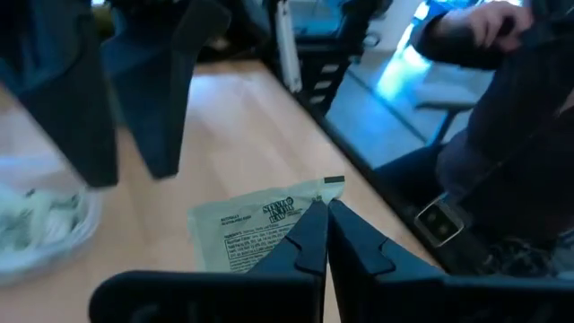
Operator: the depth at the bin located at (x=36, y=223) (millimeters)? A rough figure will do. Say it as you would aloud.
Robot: Two hundred twenty-six millimetres
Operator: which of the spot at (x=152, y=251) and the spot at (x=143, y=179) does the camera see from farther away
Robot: The spot at (x=143, y=179)
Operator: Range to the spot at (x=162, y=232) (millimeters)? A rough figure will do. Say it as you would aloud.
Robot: Two hundred eighty-four millimetres
